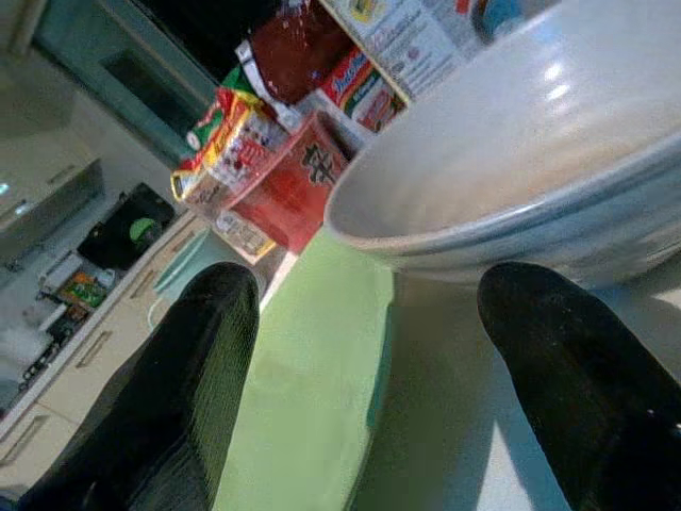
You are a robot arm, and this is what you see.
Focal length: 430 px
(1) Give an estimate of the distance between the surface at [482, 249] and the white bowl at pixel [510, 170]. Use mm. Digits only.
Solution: 126
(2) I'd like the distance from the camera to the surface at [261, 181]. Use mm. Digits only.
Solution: 361
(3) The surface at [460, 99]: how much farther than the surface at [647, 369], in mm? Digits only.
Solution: 158
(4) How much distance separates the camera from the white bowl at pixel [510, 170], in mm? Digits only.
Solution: 206
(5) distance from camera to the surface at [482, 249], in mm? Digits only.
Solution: 97
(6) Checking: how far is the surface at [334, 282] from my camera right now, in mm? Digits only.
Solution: 232
